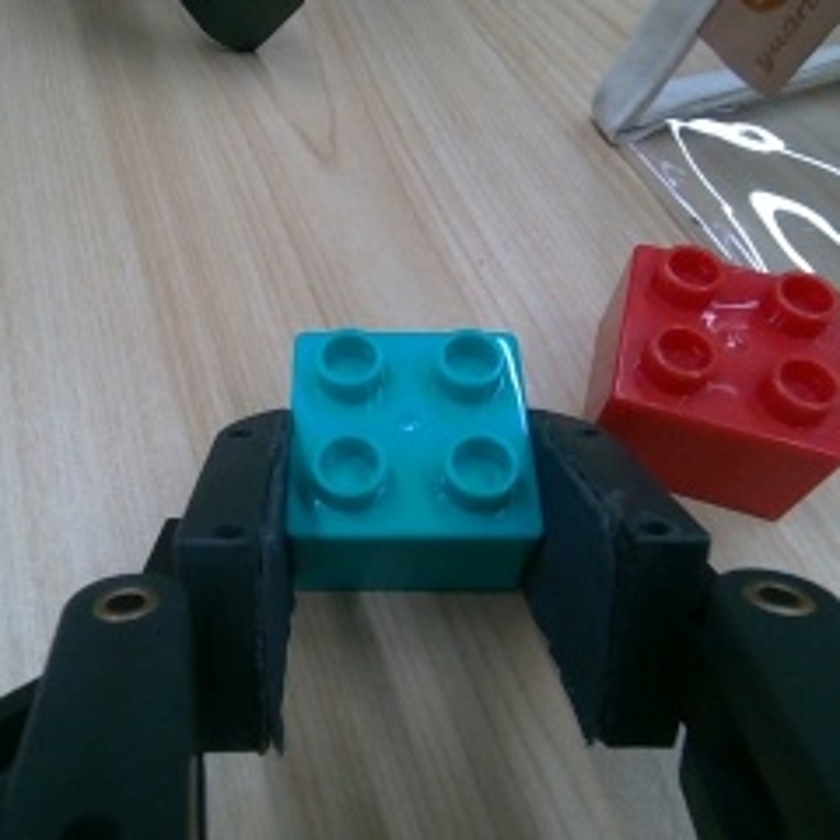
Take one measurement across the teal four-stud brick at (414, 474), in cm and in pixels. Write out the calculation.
True span: about 3.4 cm
Endpoints: (414, 334), (414, 589)
Span in the image = 589 - 334 = 255 px
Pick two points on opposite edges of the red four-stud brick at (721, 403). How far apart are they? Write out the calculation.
True span: about 3.6 cm
Endpoints: (698, 497), (755, 270)
Span in the image = sqrt((755 - 698)^2 + (497 - 270)^2) = 234 px
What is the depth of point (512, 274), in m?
0.139
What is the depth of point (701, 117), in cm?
16.2
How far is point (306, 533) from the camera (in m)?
0.085
